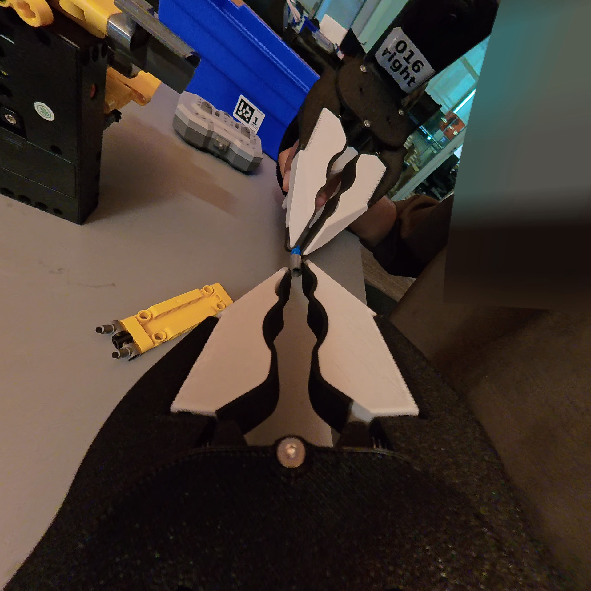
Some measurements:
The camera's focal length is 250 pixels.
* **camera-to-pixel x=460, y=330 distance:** 25.5 cm
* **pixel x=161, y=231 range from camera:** 20.3 cm
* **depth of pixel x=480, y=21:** 13.5 cm
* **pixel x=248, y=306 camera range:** 10.2 cm
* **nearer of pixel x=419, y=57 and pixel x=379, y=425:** Pixel x=379, y=425
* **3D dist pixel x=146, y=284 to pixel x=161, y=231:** 5.4 cm
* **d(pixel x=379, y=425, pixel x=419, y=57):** 23.2 cm
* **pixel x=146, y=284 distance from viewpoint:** 17.2 cm
